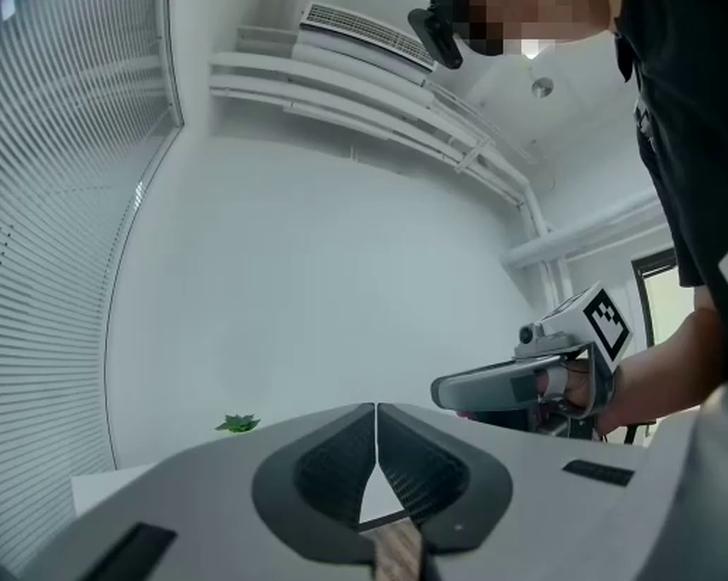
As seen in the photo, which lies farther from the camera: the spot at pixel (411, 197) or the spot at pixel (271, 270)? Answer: The spot at pixel (411, 197).
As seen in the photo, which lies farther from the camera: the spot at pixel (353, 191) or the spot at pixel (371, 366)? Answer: The spot at pixel (353, 191).
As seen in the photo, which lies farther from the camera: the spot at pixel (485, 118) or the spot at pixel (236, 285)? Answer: The spot at pixel (485, 118).
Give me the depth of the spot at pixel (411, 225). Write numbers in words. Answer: One hundred sixty centimetres.
